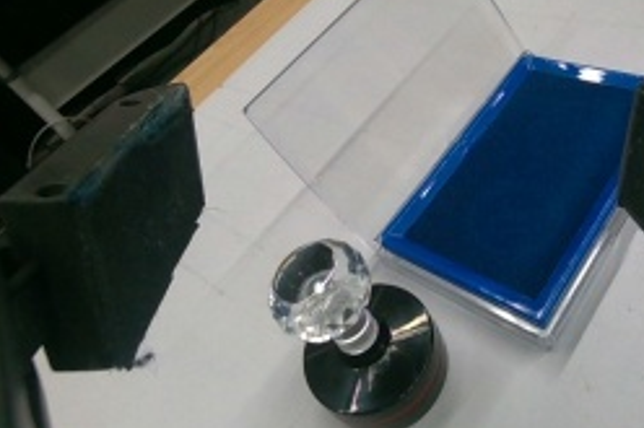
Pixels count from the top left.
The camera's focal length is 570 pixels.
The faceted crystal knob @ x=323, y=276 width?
About 31 mm
